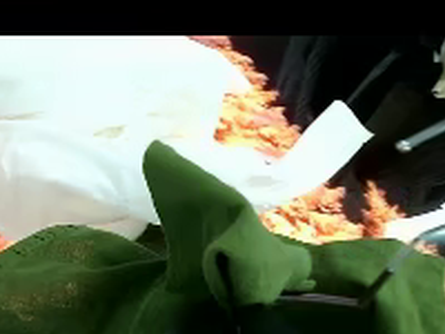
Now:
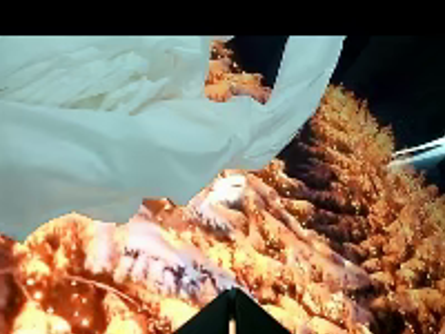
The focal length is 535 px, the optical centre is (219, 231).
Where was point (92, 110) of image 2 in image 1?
[110, 139]
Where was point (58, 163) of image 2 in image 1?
[75, 182]
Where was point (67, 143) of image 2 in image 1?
[85, 165]
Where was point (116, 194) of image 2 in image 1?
[123, 217]
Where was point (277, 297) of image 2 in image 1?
hidden
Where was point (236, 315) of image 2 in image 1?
on the gripper
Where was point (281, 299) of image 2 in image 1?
hidden
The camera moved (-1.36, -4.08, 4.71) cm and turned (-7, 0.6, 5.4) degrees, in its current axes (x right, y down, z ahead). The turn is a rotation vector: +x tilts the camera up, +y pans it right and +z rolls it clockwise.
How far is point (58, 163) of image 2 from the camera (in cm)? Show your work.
In image 1: (75, 182)
Lens distortion: small
Corrected for the turn = (75, 182) rotated by (7, -0.6, -5.4) degrees = (59, 129)
Shift in y = 129 - 163 = -34 px
Pixels from centre = 129 - 231 = -102 px
Depth = (focal length * move down - pixels from centre * move ahead) / shift = (535 * (-4.08) - (-102) * 4.71) / (-34) = (-2182.8 - (-480.42)) / (-34) = -1702.38 / (-34) = 50.1 cm
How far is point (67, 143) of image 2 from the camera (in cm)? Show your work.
In image 1: (85, 165)
Lens distortion: small
Corrected for the turn = (85, 165) rotated by (7, -0.6, -5.4) degrees = (67, 111)
Shift in y = 111 - 143 = -32 px
Pixels from centre = 111 - 231 = -120 px
Depth = (focal length * move down - pixels from centre * move ahead) / shift = (535 * (-4.08) - (-120) * 4.71) / (-32) = (-2182.8 - (-565.2)) / (-32) = -1617.6 / (-32) = 50.5 cm
